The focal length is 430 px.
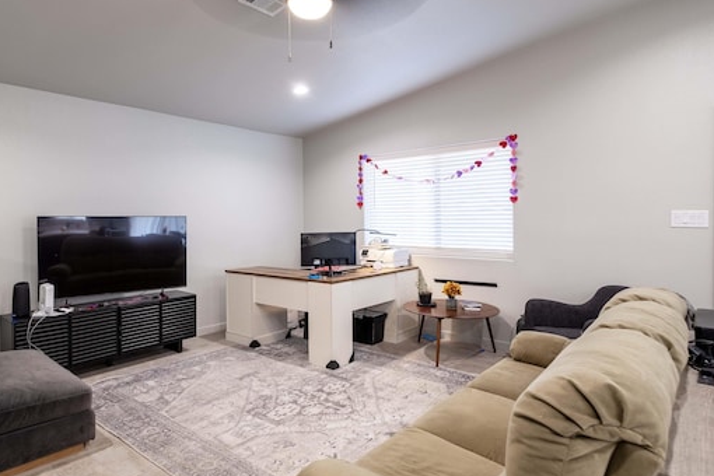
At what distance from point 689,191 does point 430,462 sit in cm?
321

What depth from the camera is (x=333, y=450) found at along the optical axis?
8.40 ft

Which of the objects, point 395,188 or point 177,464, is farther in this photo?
point 395,188

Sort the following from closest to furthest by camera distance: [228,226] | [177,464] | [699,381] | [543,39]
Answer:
[699,381] < [177,464] < [543,39] < [228,226]

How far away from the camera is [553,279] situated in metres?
4.18

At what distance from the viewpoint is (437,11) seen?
321 cm

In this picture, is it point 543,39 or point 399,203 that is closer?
point 543,39

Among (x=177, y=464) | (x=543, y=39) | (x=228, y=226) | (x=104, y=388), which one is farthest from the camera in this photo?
(x=228, y=226)

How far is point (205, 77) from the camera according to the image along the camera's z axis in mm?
3824

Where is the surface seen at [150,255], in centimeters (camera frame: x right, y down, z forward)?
(-204, 17, 414)

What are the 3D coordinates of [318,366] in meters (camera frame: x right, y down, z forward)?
(-0.35, 1.14, 3.91)

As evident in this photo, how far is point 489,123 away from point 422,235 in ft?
4.67

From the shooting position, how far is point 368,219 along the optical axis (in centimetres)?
547

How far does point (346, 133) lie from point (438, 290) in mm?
2287

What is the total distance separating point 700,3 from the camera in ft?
11.3

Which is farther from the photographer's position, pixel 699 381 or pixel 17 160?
pixel 17 160

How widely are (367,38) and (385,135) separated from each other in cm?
181

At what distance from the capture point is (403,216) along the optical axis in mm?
5205

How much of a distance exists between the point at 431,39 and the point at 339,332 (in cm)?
265

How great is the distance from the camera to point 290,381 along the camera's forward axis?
11.7 ft

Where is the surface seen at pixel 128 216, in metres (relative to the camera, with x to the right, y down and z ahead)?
(-2.27, -0.22, 4.14)

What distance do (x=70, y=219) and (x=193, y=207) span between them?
4.51 ft

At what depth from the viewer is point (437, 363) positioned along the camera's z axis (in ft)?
13.1
